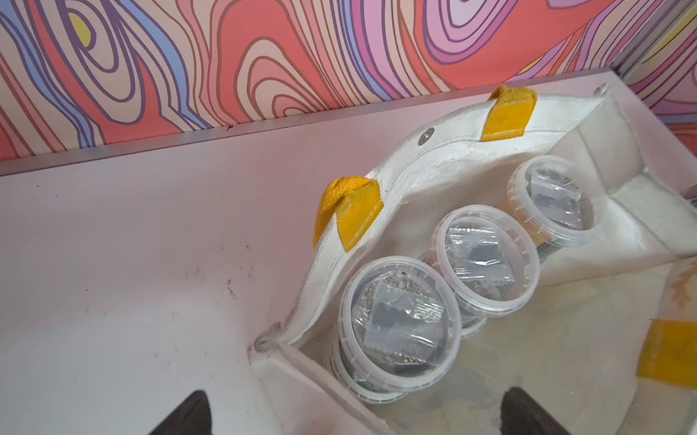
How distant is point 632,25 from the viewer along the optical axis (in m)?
0.662

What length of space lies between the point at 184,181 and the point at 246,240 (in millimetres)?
117

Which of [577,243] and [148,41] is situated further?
[148,41]

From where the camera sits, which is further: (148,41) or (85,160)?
(85,160)

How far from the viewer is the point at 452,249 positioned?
8.65 inches

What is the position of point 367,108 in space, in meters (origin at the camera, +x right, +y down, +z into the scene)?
(0.032, -0.169, 0.553)

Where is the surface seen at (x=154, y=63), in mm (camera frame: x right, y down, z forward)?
(-233, -173, 406)

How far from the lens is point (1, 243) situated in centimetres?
36.3

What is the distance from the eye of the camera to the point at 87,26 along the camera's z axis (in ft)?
1.159

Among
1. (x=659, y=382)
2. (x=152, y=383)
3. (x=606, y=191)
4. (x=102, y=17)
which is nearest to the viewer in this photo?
(x=659, y=382)

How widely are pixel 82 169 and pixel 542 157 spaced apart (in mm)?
512

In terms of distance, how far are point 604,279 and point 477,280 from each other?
16.1cm

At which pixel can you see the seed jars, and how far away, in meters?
(397,321), 0.190 meters

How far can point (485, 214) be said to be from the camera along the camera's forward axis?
0.756 feet

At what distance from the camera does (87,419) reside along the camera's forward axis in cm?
29.9

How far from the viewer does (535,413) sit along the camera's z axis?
8.1cm

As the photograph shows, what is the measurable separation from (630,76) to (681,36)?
0.097 meters

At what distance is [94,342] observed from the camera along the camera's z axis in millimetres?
329
